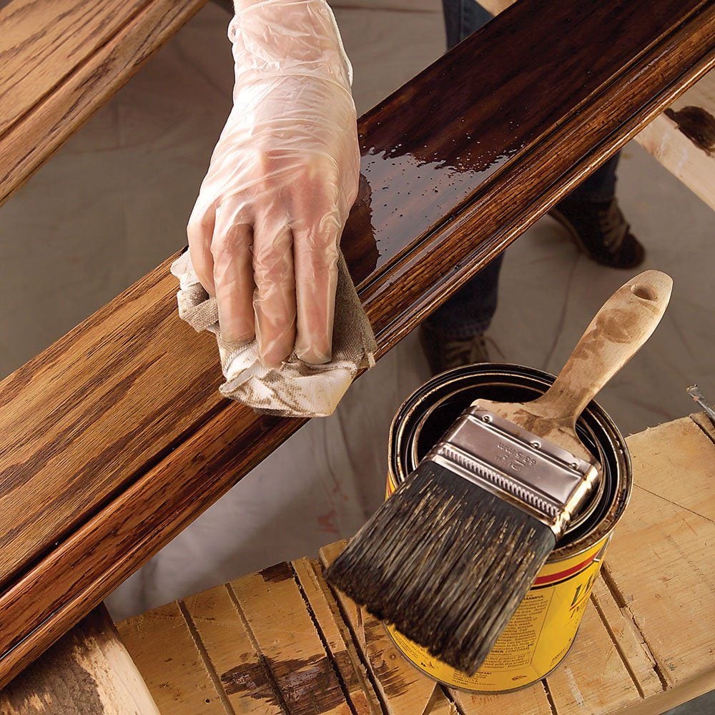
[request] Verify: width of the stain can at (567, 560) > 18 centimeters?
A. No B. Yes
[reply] A.
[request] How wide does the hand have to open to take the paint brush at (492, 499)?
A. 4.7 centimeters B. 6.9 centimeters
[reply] B.
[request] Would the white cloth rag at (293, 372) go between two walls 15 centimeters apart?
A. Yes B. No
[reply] A.
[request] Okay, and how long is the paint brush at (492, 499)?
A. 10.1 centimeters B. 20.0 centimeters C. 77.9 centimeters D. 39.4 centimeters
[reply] B.
